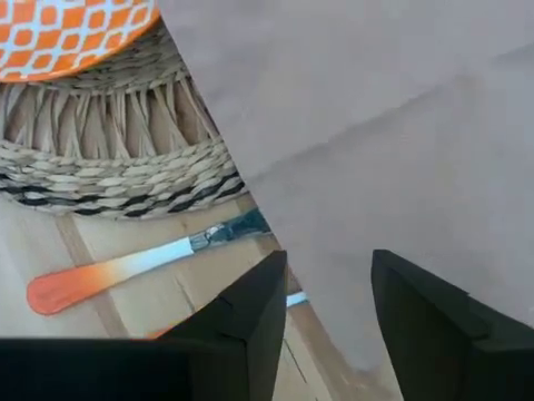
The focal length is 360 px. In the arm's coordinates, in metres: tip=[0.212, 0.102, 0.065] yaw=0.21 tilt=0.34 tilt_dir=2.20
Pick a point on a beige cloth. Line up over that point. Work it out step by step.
Beige cloth: pixel (432, 121)
Going straight down, the gripper lands at: (337, 231)
Gap right in the image ~ 0.047 m
Gap up in the image ~ 0.056 m
Image right, in the arm's axes = (cos(yaw), sin(yaw)) = (cos(0.21), sin(0.21)) = (0.978, 0.208)
Image up, in the arm's axes = (-sin(yaw), cos(yaw)) = (-0.208, 0.978)
Move = gap right * image right + gap up * image up = 0.047 * (0.978, 0.208) + 0.056 * (-0.208, 0.978) = (0.034, 0.065) m
Goal = tip + move = (0.212, 0.102) + (0.034, 0.065) = (0.246, 0.167) m
Length of the move = sqrt(0.034**2 + 0.065**2) = 0.073 m
Lined up already (within 0.02 m)? 0.073 >= 0.02, so no
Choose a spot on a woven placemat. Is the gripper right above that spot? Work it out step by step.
Woven placemat: pixel (90, 144)
Going straight down, the gripper lands at: (337, 231)
Gap right in the image ~ -0.134 m
Gap up in the image ~ 0.046 m
Image right, in the arm's axes = (cos(yaw), sin(yaw)) = (cos(0.21), sin(0.21)) = (0.978, 0.208)
Image up, in the arm's axes = (-sin(yaw), cos(yaw)) = (-0.208, 0.978)
Move = gap right * image right + gap up * image up = -0.134 * (0.978, 0.208) + 0.046 * (-0.208, 0.978) = (-0.141, 0.017) m
Goal = tip + move = (0.212, 0.102) + (-0.141, 0.017) = (0.071, 0.119) m
Length of the move = sqrt((-0.141)**2 + 0.017**2) = 0.142 m
Lined up (within 0.02 m)? 0.142 >= 0.02, so no
